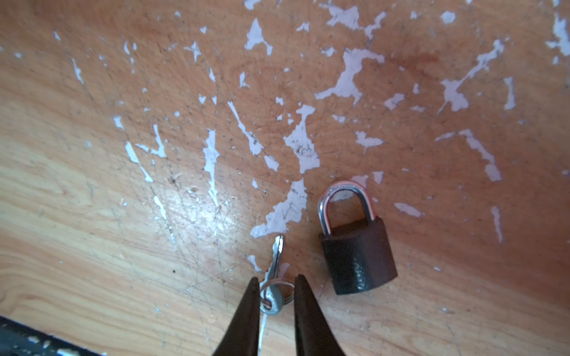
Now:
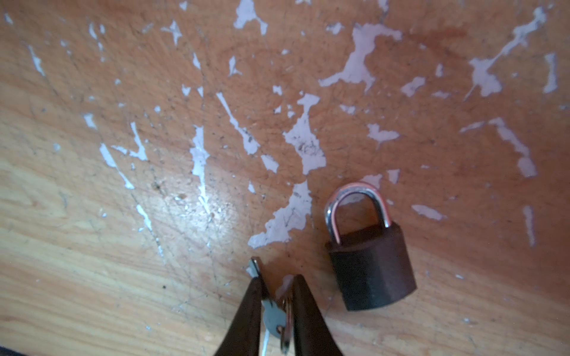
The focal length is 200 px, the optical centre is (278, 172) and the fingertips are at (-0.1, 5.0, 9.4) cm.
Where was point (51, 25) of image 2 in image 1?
[92, 42]
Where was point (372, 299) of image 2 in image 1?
[358, 283]
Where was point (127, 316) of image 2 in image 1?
[139, 297]
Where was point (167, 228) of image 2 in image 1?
[179, 218]
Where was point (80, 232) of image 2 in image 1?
[103, 219]
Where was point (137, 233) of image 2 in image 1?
[152, 221]
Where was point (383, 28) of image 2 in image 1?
[368, 53]
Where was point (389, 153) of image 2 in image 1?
[374, 157]
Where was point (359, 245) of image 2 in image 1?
[347, 235]
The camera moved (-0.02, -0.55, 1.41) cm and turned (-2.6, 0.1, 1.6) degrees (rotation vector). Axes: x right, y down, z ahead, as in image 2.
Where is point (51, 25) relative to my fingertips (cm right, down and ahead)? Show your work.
Match in image 1: (92, 42)
Lens distortion: small
With the camera's turn undone = (92, 42) rotated by (2.6, -0.1, -1.6) degrees = (82, 34)
Shift in x = 82 − 51 = 31 px
Pixels from centre = 82 − 278 = -196 px
Depth = (focal length × move right − pixels from centre × move ahead) / shift = (200 × (-0.02) − (-196) × 1.41) / 31 = (-4 − (-276.36)) / 31 = 272.36 / 31 = 8.8 cm
Right of the camera ≈ -10.0 cm
Down from the camera ≈ -6.1 cm
From the fingertips = (right, down, depth) − fingertips = (-10.0, -6.1, 8.8) − (-0.1, 5.0, 9.4) = (-9.9, -11.1, -0.6) cm
Between the fingers? no
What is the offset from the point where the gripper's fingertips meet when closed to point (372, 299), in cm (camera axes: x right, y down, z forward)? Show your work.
Match in image 1: (358, 283)
Lens distortion: small
With the camera's turn undone = (358, 283) rotated by (2.6, -0.1, -1.6) degrees = (359, 269)
Shift in y = 269 − 299 = -30 px
Pixels from centre = 269 − 172 = 97 px
Depth = (focal length × move down − pixels from centre × move ahead) / shift = (200 × (-0.55) − 97 × 1.41) / (-30) = (-110 − 136.77) / (-30) = -246.77 / (-30) = 8.2 cm
Right of the camera ≈ 3.9 cm
Down from the camera ≈ 4.9 cm
From the fingertips = (right, down, depth) − fingertips = (3.9, 4.9, 8.2) − (-0.1, 5.0, 9.4) = (4.0, -0.1, -1.2) cm
Between the fingers? maybe
